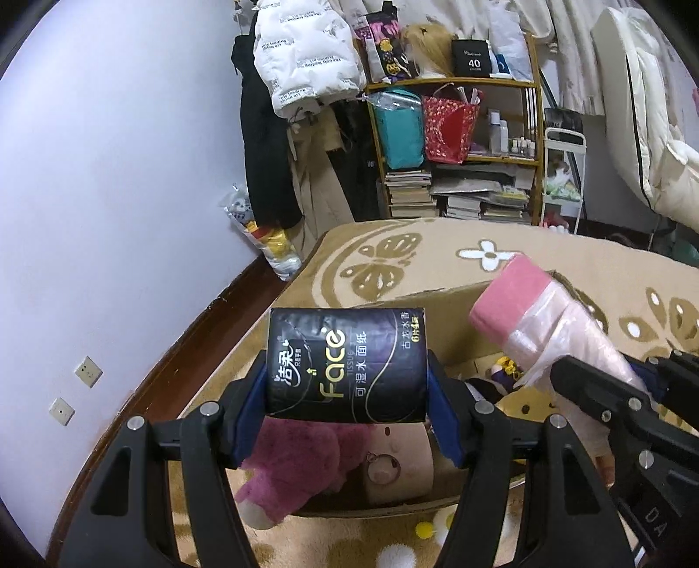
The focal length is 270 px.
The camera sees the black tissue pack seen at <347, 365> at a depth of 9.7 centimeters.
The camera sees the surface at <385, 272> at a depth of 43.8 centimeters.
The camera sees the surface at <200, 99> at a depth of 80.6 centimeters.
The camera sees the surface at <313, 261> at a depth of 53.7 centimeters.
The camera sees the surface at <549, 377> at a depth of 9.4 centimeters.
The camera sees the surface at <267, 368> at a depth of 9.8 centimeters.
